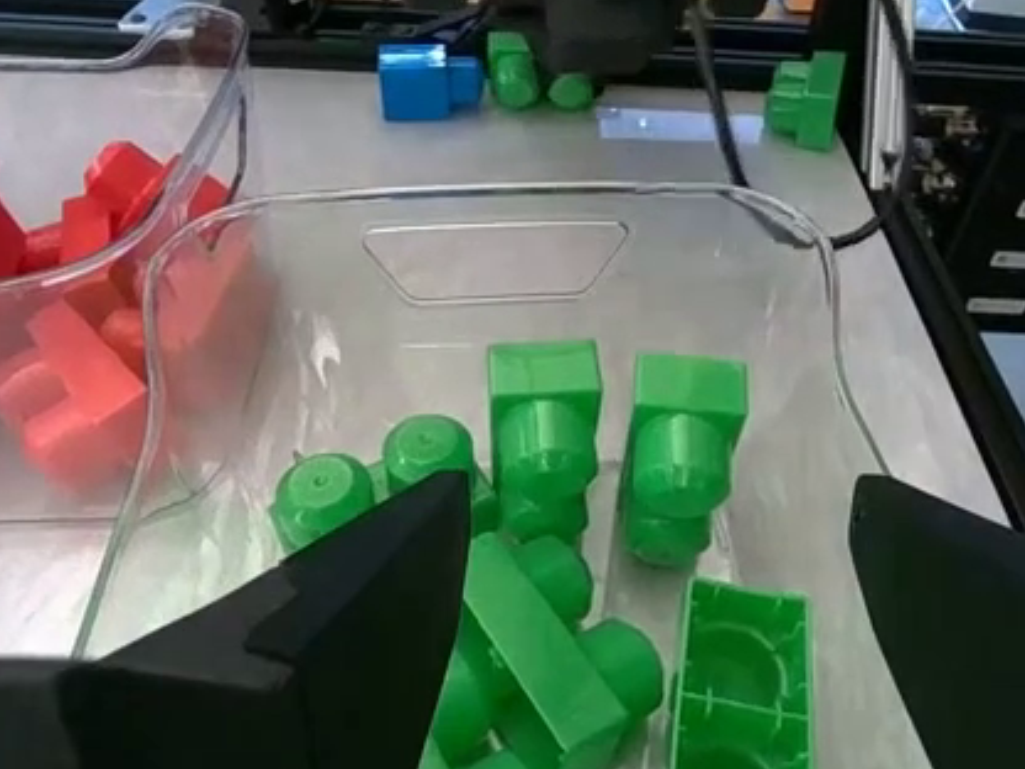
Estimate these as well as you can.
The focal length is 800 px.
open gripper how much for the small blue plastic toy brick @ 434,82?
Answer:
4.0 centimeters
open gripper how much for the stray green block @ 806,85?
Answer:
3.7 centimeters
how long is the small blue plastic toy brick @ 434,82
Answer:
5.7 centimeters
